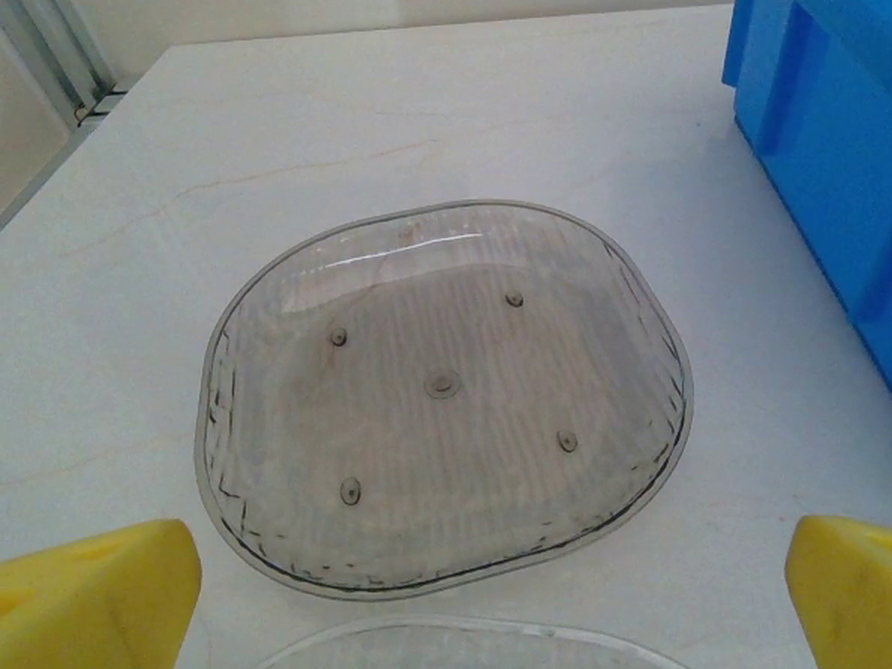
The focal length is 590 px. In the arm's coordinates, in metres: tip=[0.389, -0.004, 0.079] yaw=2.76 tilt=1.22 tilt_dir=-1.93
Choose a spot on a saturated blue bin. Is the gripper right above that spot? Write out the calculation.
Saturated blue bin: pixel (861, 176)
Going straight down, the gripper lands at: (507, 665)
Gap right in the picture ≈ 0.112 m
Gap up in the picture ≈ 0.115 m
Picture right, in the arm's axes = (cos(yaw), sin(yaw)) = (cos(2.76), sin(2.76)) = (-0.928, 0.372)
Picture up, in the arm's axes = (-sin(yaw), cos(yaw)) = (-0.372, -0.928)
Move = gap right × picture right + gap up × picture up = 0.112 × (-0.928, 0.372) + 0.115 × (-0.372, -0.928) = (-0.147, -0.065) m
Goal = tip + move = (0.389, -0.004) + (-0.147, -0.065) = (0.242, -0.069) m
Length of the move = √((-0.147)² + (-0.065)²) = 0.161 m
Lined up (within 0.02 m)? 0.161 ≥ 0.02, so no
